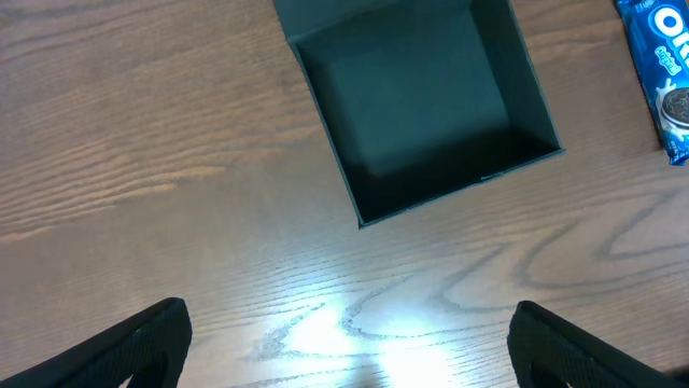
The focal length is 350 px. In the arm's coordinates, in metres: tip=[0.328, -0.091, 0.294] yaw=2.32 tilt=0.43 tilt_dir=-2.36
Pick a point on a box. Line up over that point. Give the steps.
Box: at (417, 68)
Spot straight below the gripper: (350, 217)
Gap right in the image ≈ 0.073 m
Gap up in the image ≈ 0.166 m
Image right, in the arm's axes = (cos(yaw), sin(yaw)) = (cos(2.32), sin(2.32)) = (-0.681, 0.732)
Image up, in the arm's axes = (-sin(yaw), cos(yaw)) = (-0.732, -0.681)
Move = gap right × image right + gap up × image up = 0.073 × (-0.681, 0.732) + 0.166 × (-0.732, -0.681) = (-0.171, -0.060) m
Target = tip + move = (0.328, -0.091) + (-0.171, -0.060) = (0.157, -0.151) m
Length of the move = √((-0.171)² + (-0.060)²) = 0.181 m
Lined up to begin with (within 0.02 m)? 0.181 ≥ 0.02, so no
